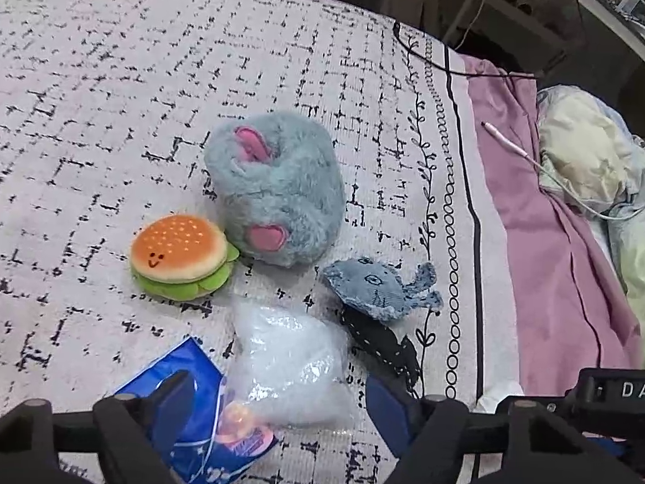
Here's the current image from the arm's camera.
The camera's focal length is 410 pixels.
Looking from the bottom of the picture upward, is the grey-blue plush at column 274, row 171 seen earlier than the burger toy?
A) yes
B) no
Answer: B
Suppose a haze effect is added that grows stronger toward the top of the picture; which of the grey-blue plush or the burger toy looks hazier?
A) the burger toy
B) the grey-blue plush
Answer: B
